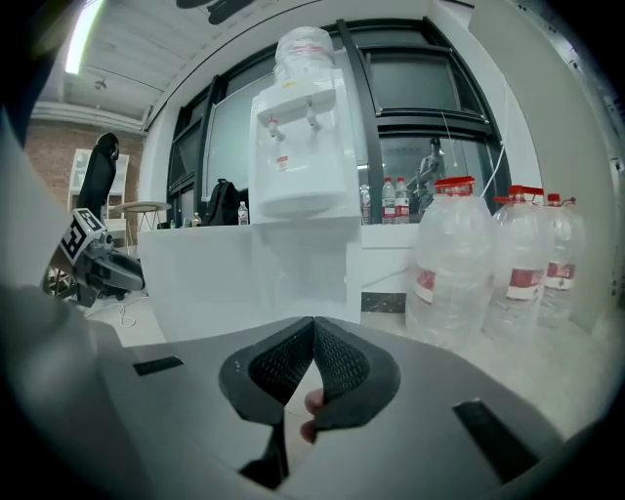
What's the depth to the spot at pixel (333,108)?
Answer:
Approximately 31.1 cm
depth from camera for the spot at pixel (243,150)
Answer:
Approximately 115.1 cm
Answer this for the image: the spot at pixel (416,278) closer to the camera than the spot at pixel (377,121)?
Answer:
Yes
is the spot at pixel (411,226) behind the spot at pixel (262,272) depth-wise
Answer:
Yes
Need depth of the spot at pixel (359,296) from the camera.
Answer:
Approximately 34.1 cm
How far off is the spot at pixel (411,226) from the spot at pixel (262,272)?
Answer:
Approximately 57.0 cm
